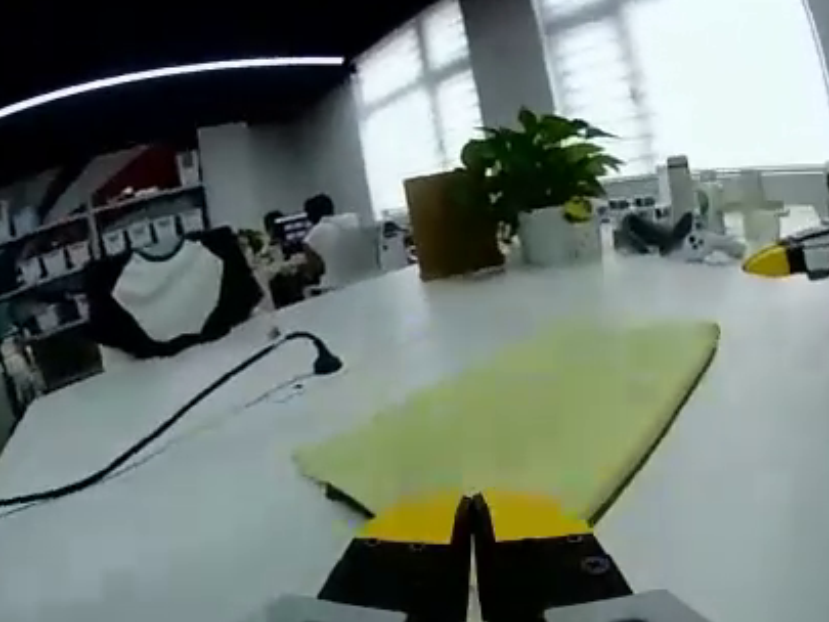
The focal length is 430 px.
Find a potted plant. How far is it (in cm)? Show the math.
Location: (533, 172)
Endpoints: (509, 127), (596, 231)
Size in the image = √((596 - 509)² + (231 - 127)²) = 136 px
Actual size ≈ 31.7 cm
Depth = focal length × actual size / size in the image = 430 × 31.7 / 136 = 100.2 cm
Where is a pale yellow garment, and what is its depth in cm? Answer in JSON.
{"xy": [559, 418], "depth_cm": 31.1}
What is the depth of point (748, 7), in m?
1.567
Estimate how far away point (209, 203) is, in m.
4.154
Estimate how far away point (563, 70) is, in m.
2.489
